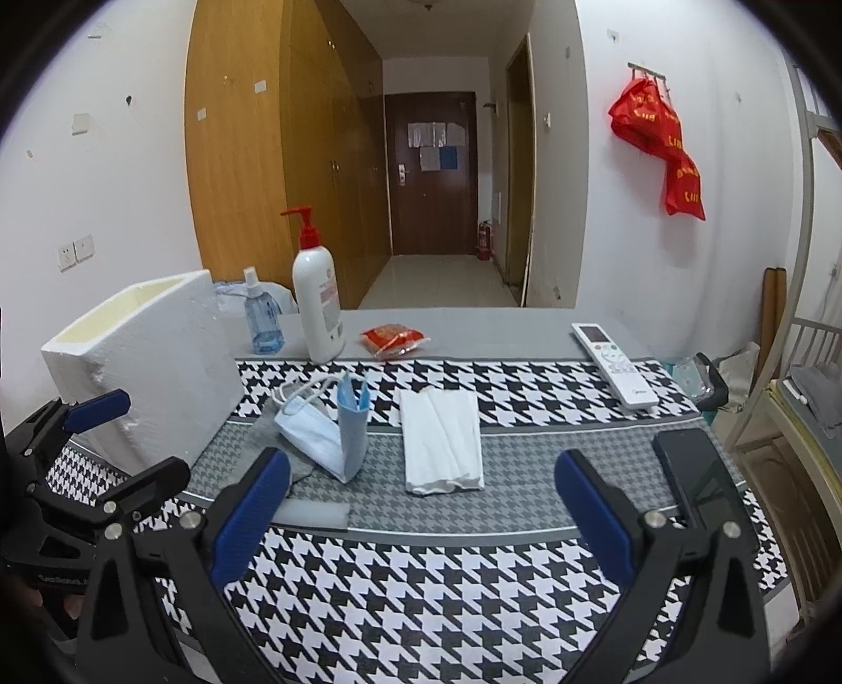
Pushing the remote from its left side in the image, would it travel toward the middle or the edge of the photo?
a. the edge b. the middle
a
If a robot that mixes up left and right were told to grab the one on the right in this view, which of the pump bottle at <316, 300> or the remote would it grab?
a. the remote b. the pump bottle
b
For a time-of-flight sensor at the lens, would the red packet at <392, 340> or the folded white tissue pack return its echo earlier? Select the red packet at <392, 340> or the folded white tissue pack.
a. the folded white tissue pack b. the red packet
a
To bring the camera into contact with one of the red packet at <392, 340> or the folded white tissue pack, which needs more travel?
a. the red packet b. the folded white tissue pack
a
